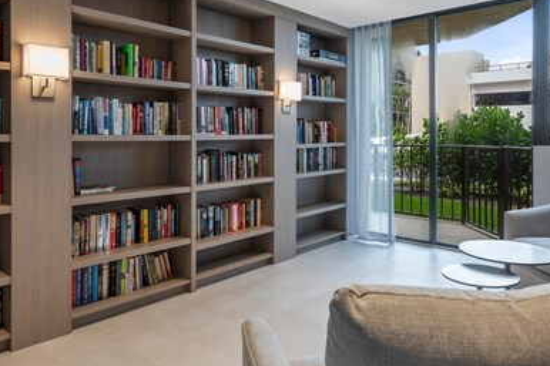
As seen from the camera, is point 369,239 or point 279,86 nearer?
point 279,86

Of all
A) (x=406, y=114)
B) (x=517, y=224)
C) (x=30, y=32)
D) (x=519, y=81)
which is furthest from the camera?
(x=406, y=114)

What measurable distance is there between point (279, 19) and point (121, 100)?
5.53 ft

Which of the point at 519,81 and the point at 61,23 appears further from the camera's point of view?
the point at 519,81

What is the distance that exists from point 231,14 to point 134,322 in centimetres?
272

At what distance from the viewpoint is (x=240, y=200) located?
449cm

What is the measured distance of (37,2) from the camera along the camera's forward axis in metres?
2.75

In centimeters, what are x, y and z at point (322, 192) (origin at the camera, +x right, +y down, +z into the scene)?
(57, 11, 552)

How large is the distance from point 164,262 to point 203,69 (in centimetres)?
156

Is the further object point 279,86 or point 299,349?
point 279,86

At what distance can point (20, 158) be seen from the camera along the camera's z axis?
2774 mm

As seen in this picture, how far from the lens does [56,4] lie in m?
2.83

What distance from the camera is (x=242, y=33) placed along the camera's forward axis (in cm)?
439

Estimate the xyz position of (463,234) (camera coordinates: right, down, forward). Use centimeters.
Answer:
(211, 56, 517)

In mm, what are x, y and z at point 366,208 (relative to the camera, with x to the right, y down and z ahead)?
(1029, 276, 5195)

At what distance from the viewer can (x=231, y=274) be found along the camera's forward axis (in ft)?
13.6

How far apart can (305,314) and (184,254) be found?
1109mm

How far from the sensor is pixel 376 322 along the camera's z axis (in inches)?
33.9

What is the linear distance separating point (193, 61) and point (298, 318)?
6.67 ft

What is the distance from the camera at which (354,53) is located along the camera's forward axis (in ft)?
16.8

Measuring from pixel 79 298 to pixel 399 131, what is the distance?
366cm

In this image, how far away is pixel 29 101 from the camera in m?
2.78

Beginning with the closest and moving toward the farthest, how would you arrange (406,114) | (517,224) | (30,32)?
(30,32) → (517,224) → (406,114)
